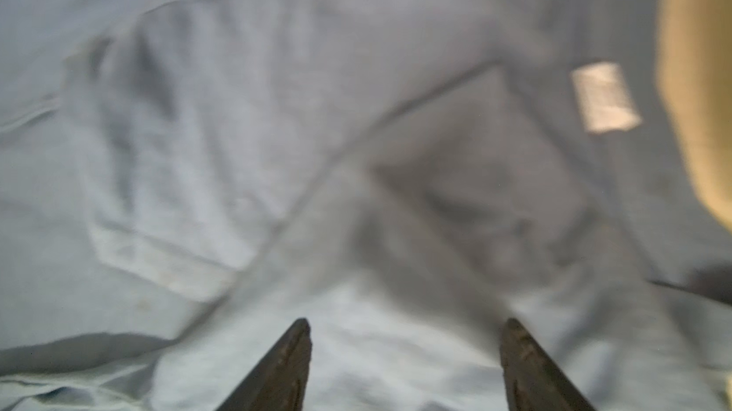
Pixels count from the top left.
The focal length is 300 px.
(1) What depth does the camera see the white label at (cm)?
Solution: Looks like 13.3 centimetres.
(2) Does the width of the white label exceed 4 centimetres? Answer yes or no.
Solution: no
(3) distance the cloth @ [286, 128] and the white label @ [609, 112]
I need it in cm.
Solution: The distance is about 15.2 centimetres.
